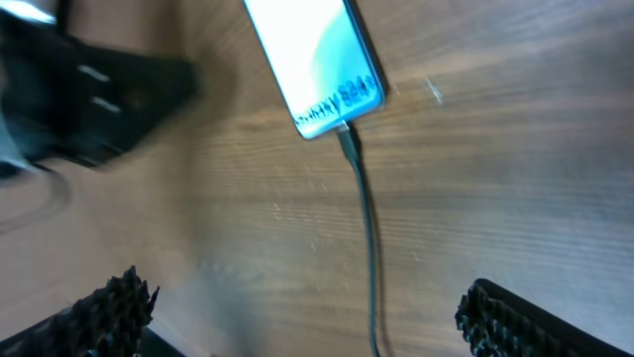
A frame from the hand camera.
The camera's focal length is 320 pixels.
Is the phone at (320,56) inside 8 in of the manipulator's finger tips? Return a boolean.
true
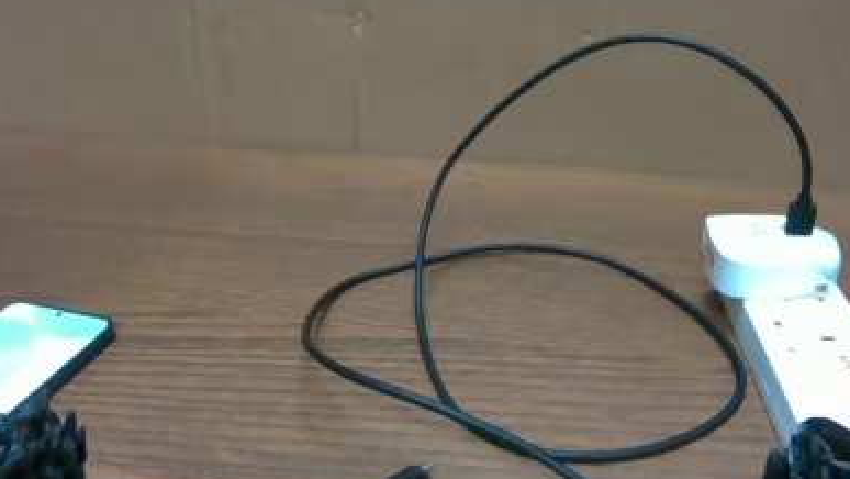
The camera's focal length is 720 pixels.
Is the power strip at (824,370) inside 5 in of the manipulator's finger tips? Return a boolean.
false
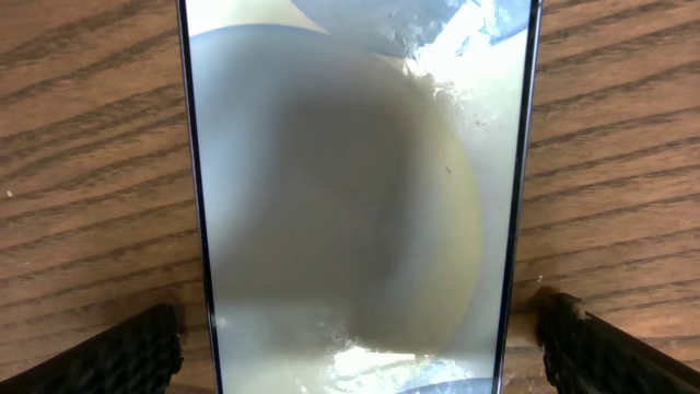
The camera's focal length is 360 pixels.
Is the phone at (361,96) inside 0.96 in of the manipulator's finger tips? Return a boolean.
false
